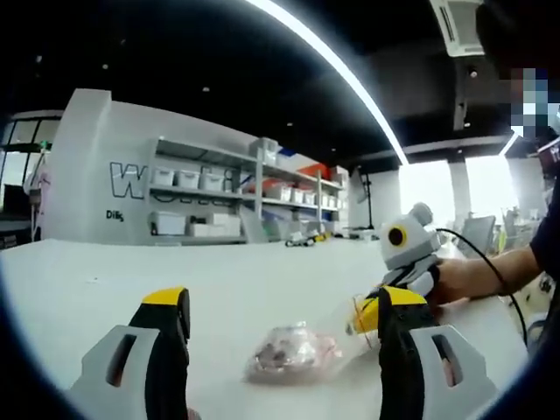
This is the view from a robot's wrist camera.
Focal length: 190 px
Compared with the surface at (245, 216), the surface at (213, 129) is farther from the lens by 93 cm.
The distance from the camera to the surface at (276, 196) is 301 cm.
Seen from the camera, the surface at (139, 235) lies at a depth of 183 cm.
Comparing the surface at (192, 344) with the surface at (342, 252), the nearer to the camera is the surface at (192, 344).
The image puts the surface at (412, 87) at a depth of 196 cm.
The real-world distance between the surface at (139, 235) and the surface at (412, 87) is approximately 458 cm.
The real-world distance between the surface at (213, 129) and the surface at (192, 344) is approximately 315 cm.
